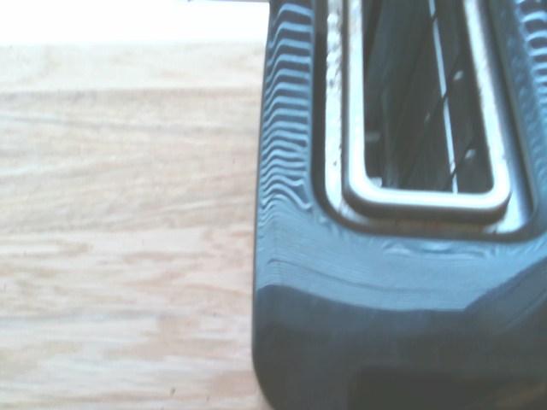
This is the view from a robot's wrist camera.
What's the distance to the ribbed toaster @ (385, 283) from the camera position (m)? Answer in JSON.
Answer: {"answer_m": 0.112}
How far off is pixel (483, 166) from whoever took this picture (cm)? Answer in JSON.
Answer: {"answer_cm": 13.4}
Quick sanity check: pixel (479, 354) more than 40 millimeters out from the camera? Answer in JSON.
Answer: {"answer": true}
